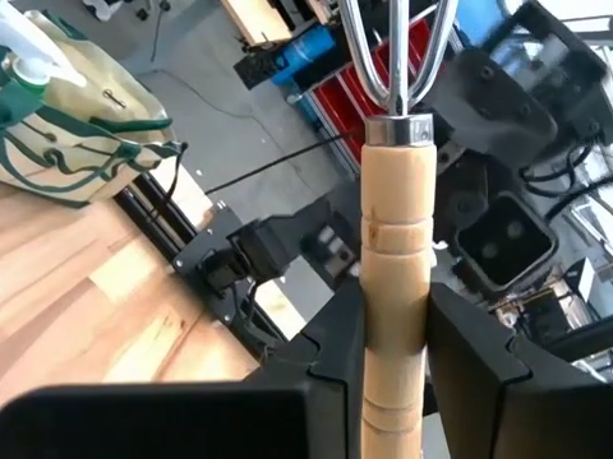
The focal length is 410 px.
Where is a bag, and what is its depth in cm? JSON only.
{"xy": [47, 115], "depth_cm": 36.7}
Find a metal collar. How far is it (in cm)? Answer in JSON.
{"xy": [396, 128], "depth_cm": 8.9}
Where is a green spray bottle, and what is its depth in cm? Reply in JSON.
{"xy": [10, 37], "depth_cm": 34.0}
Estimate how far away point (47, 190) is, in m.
0.438
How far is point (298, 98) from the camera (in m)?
4.434
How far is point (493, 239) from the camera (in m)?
0.233
